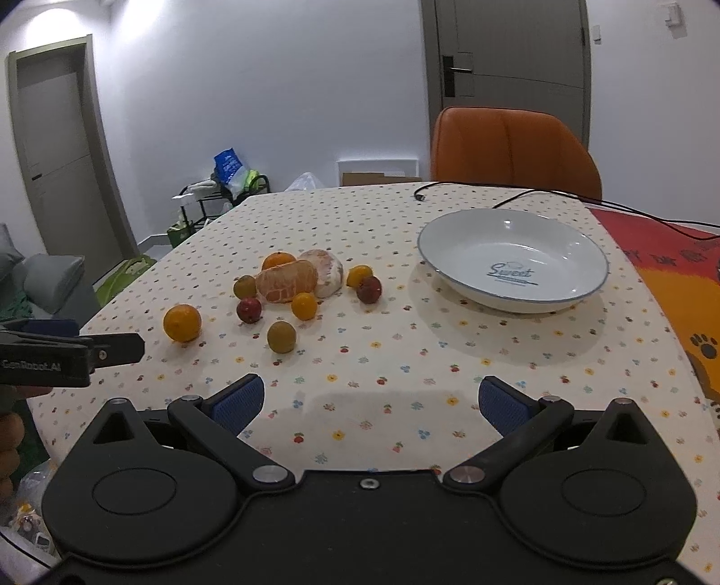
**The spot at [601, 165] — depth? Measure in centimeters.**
Roughly 129.4 cm.

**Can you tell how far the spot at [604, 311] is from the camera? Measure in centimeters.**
The spot at [604, 311] sits about 28.1 cm away.

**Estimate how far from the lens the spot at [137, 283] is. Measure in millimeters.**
That's 417 mm.

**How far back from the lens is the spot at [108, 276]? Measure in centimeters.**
Its depth is about 217.5 cm.

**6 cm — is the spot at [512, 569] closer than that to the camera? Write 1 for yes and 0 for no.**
1

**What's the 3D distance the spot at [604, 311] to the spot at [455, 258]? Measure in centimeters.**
About 17.8 cm, straight-line.

